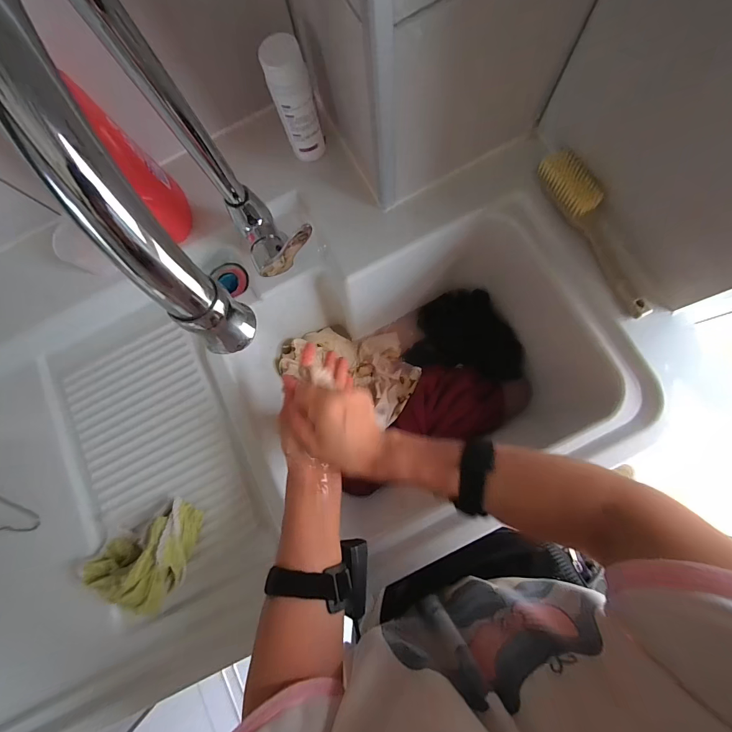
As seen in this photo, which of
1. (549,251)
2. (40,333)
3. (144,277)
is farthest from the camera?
(40,333)

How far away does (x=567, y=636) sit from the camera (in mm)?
249

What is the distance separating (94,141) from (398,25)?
26.0 cm

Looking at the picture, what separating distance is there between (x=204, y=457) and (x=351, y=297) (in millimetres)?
304

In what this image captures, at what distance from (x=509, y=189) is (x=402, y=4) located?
27.1 centimetres

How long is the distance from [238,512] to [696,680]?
1.443 ft

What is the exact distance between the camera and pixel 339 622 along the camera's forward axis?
0.314 m

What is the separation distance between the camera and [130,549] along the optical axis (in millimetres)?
454

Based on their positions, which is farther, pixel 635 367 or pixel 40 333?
pixel 40 333

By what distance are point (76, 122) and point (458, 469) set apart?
31.6 centimetres

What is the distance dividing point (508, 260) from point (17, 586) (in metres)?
1.046

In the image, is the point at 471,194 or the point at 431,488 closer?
the point at 431,488

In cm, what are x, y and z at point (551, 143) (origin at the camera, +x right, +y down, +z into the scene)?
(24.0, -28.9, 44.9)

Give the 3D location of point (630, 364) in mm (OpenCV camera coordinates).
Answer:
(318, -2, 417)

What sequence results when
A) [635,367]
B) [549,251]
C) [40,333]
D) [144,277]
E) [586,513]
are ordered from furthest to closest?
1. [40,333]
2. [549,251]
3. [635,367]
4. [586,513]
5. [144,277]

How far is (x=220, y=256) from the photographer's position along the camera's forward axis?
53.2 centimetres

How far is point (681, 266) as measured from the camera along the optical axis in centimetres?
39.0

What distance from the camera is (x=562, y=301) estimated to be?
46.2 centimetres

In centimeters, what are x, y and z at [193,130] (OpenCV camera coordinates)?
(-13.9, -19.1, 28.0)

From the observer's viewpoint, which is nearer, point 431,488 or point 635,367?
point 431,488

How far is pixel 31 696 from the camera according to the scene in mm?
656

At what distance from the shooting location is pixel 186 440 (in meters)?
0.484

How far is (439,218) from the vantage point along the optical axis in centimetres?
48.2
